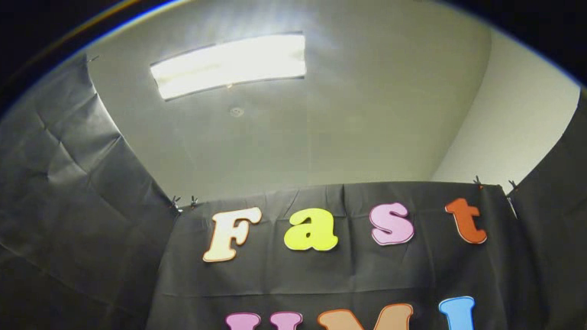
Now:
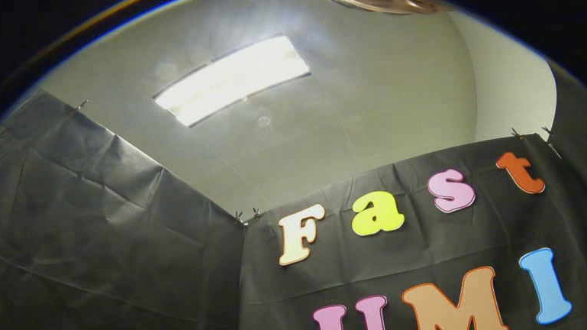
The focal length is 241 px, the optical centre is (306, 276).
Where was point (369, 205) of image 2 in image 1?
[307, 220]
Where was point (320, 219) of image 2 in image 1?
[255, 223]
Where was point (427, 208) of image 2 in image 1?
[362, 235]
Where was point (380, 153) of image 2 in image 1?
[336, 171]
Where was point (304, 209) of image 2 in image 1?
[241, 209]
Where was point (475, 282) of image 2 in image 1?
[392, 316]
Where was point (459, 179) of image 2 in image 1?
[403, 214]
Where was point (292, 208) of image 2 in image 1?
[231, 205]
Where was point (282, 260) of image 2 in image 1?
[206, 256]
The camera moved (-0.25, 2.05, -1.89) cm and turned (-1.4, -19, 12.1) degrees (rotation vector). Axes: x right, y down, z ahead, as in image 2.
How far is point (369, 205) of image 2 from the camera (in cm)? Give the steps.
Same point in image 1: (307, 220)
Lens distortion: too large to triangulate
Depth by eye: about 97.3 cm
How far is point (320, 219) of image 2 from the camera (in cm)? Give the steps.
Same point in image 1: (255, 223)
Lens distortion: too large to triangulate
Depth by eye: about 108.5 cm
